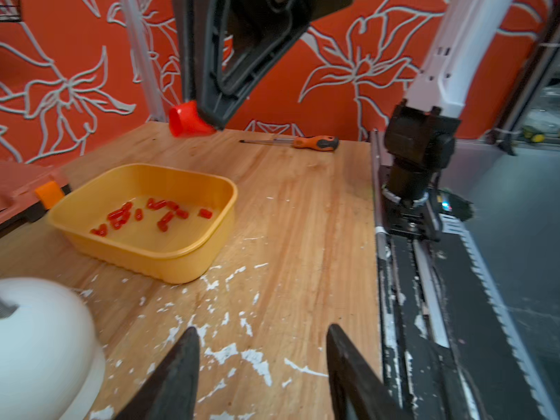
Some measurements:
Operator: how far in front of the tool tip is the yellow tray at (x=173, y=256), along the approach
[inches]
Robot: 5.4 inches.
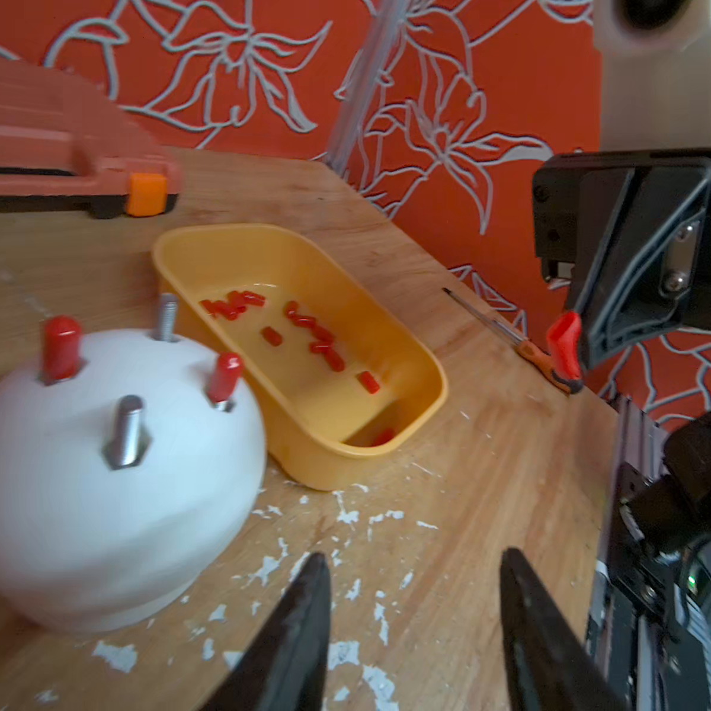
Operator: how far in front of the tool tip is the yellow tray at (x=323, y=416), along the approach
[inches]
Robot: 8.7 inches.
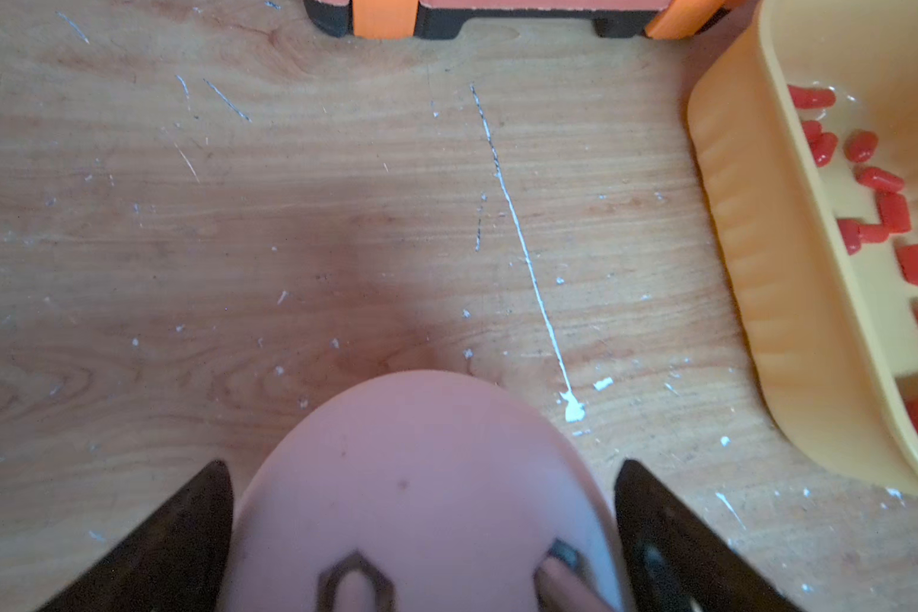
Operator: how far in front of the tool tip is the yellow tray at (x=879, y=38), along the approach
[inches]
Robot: 8.2 inches.
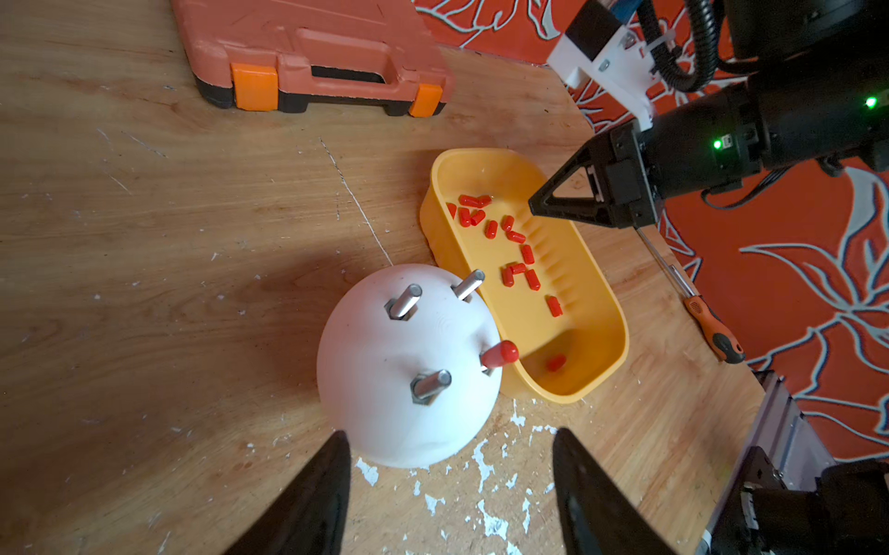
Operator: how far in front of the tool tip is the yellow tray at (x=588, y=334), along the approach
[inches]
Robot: 8.6 inches.
